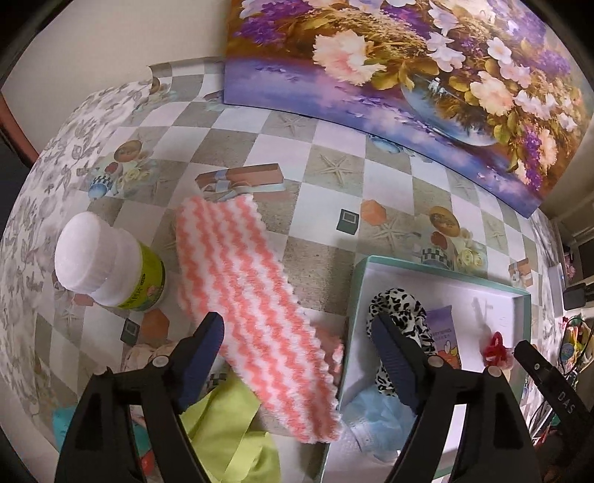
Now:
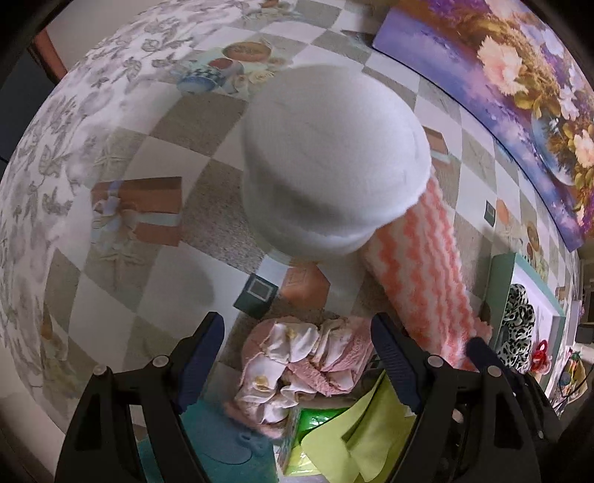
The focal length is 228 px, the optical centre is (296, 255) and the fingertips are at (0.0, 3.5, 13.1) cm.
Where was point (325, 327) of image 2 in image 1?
[157, 349]
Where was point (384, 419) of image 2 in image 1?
[217, 427]
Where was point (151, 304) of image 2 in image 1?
[85, 343]
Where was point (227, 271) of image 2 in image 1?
[115, 318]
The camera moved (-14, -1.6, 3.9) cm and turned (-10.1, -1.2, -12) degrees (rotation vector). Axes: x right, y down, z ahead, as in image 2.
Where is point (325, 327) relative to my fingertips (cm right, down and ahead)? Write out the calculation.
Match in image 1: (157, 349)
Lens distortion: too large to triangulate
Depth ≈ 12.7 cm
Right of the camera ≈ 1.7 cm
Down from the camera ≈ 4.2 cm
Offset = (right, down, depth) - fingertips = (1.7, 4.2, 12.7) - (0.0, 3.5, 13.1) = (1.7, 0.7, -0.4) cm
Between the fingers? yes
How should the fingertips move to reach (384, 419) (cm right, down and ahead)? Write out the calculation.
Match in image 1: (217, 427)
Lens distortion: too large to triangulate
Depth ≈ 11.6 cm
Right of the camera ≈ 5.9 cm
Down from the camera ≈ 11.1 cm
Offset = (right, down, depth) - fingertips = (5.9, 11.1, 11.6) - (0.0, 3.5, 13.1) = (5.9, 7.6, -1.5) cm
Between the fingers? no
